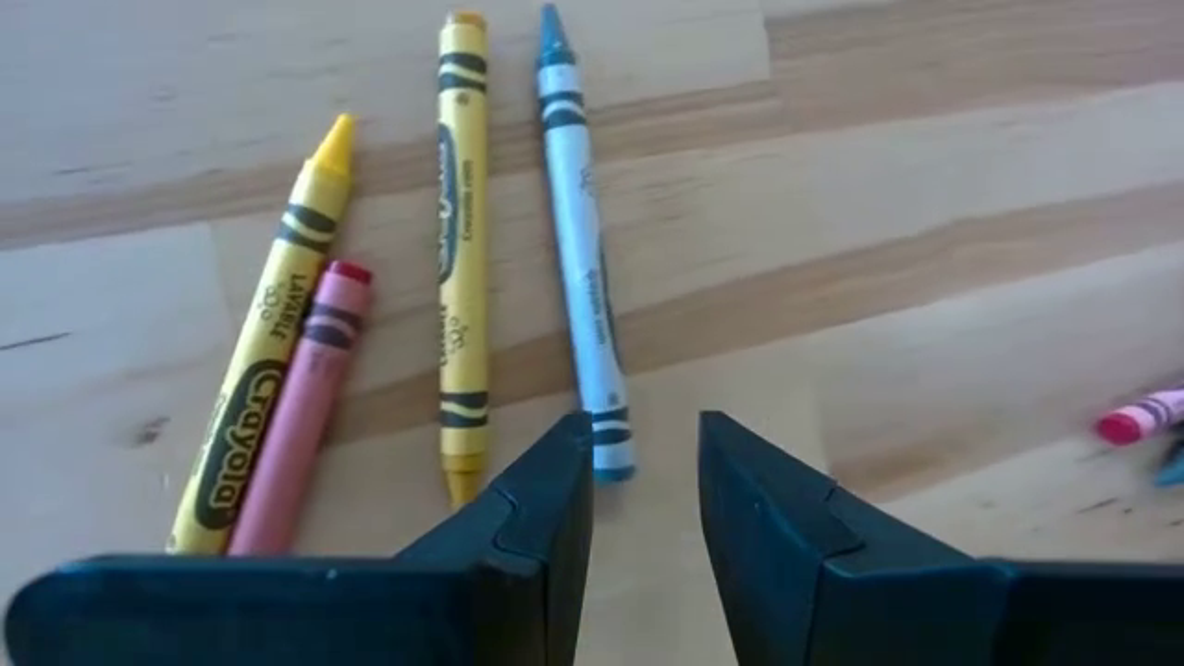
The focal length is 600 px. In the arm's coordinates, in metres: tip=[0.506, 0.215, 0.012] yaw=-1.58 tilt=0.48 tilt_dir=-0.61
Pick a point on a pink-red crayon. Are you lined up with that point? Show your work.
Pink-red crayon: at (269, 517)
Where the gripper would land: (635, 437)
Error right in the picture ~ -0.066 m
Error up in the picture ~ -0.011 m
Picture right, in the arm's axes = (cos(yaw), sin(yaw)) = (cos(-1.58), sin(-1.58)) = (-0.009, -1.000)
Picture up, in the arm's axes = (-sin(yaw), cos(yaw)) = (1.000, -0.009)
Move = error right * picture right + error up * picture up = -0.066 * (-0.009, -1.000) + (-0.011) * (1.000, -0.009) = (-0.010, 0.066) m
Target = tip + move = (0.506, 0.215) + (-0.010, 0.066) = (0.496, 0.281) m
Length of the move = sqrt((-0.010)**2 + 0.066**2) = 0.067 m
Lined up (within 0.02 m)? 0.067 >= 0.02, so no
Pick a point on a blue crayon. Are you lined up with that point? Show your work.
Blue crayon: at (561, 93)
Where the gripper would land: (635, 437)
Error right in the picture ~ -0.016 m
Error up in the picture ~ 0.067 m
Picture right, in the arm's axes = (cos(yaw), sin(yaw)) = (cos(-1.58), sin(-1.58)) = (-0.009, -1.000)
Picture up, in the arm's axes = (-sin(yaw), cos(yaw)) = (1.000, -0.009)
Move = error right * picture right + error up * picture up = -0.016 * (-0.009, -1.000) + 0.067 * (1.000, -0.009) = (0.067, 0.015) m
Target = tip + move = (0.506, 0.215) + (0.067, 0.015) = (0.573, 0.230) m
Length of the move = sqrt(0.067**2 + 0.015**2) = 0.069 m
Lined up (within 0.02 m)? 0.069 >= 0.02, so no
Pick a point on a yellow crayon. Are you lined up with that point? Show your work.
Yellow crayon: at (215, 489)
Where the gripper would land: (635, 437)
Error right in the picture ~ -0.073 m
Error up in the picture ~ -0.006 m
Picture right, in the arm's axes = (cos(yaw), sin(yaw)) = (cos(-1.58), sin(-1.58)) = (-0.009, -1.000)
Picture up, in the arm's axes = (-sin(yaw), cos(yaw)) = (1.000, -0.009)
Move = error right * picture right + error up * picture up = -0.073 * (-0.009, -1.000) + (-0.006) * (1.000, -0.009) = (-0.005, 0.073) m
Target = tip + move = (0.506, 0.215) + (-0.005, 0.073) = (0.501, 0.288) m
Length of the move = sqrt((-0.005)**2 + 0.073**2) = 0.073 m
Lined up (within 0.02 m)? 0.073 >= 0.02, so no
